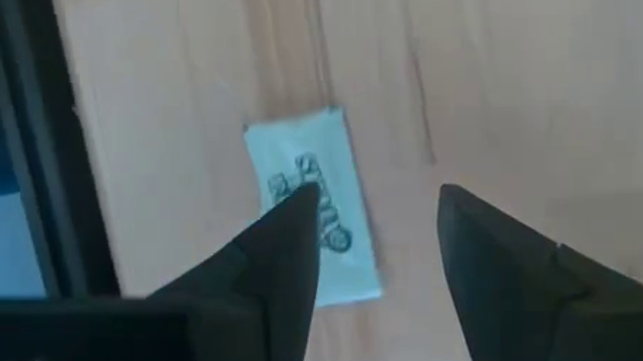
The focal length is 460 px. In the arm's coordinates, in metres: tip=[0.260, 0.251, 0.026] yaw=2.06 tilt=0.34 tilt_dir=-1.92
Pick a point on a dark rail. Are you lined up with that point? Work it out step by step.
Dark rail: at (12, 92)
Where the gripper would land: (398, 186)
Error right in the picture ≈ -0.117 m
Error up in the picture ≈ 0.028 m
Picture right, in the arm's axes = (cos(yaw), sin(yaw)) = (cos(2.06), sin(2.06)) = (-0.470, 0.883)
Picture up, in the arm's axes = (-sin(yaw), cos(yaw)) = (-0.883, -0.470)
Move = error right × picture right + error up × picture up = -0.117 × (-0.470, 0.883) + 0.028 × (-0.883, -0.470) = (0.030, -0.116) m
Goal = tip + move = (0.260, 0.251) + (0.030, -0.116) = (0.290, 0.135) m
Distance to move = √(0.030² + (-0.116)²) = 0.120 m
Lined up (within 0.02 m)? 0.120 ≥ 0.02, so no
